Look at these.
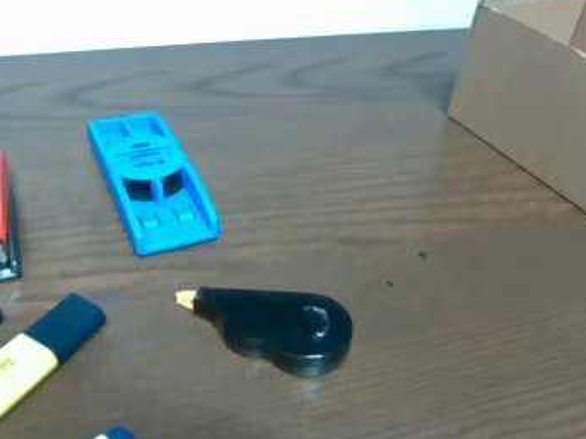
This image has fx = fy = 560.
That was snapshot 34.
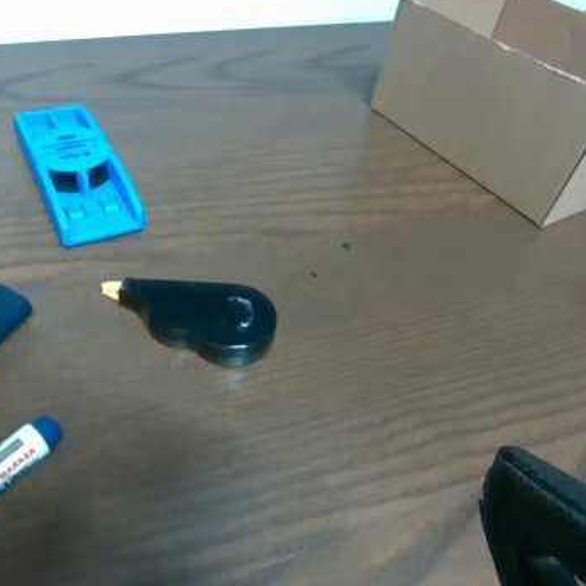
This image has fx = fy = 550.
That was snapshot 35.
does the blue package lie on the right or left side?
left
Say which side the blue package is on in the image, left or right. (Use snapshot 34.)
left
